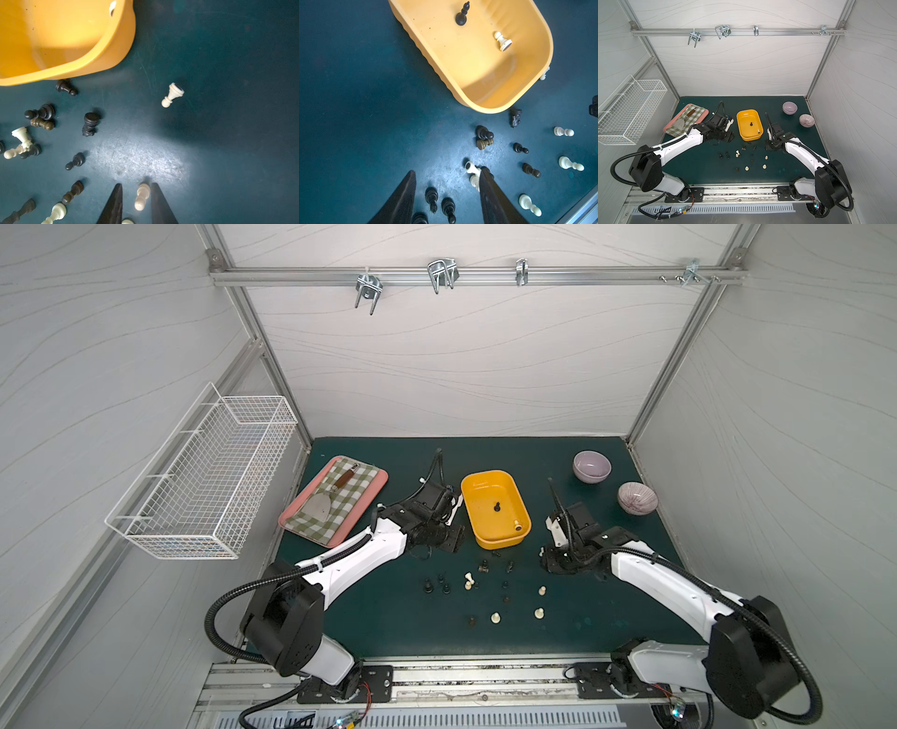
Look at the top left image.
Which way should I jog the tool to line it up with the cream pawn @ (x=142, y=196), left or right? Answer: Confirmed: right.
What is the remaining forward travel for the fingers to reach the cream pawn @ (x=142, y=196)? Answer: 3.7 cm from the fingertips.
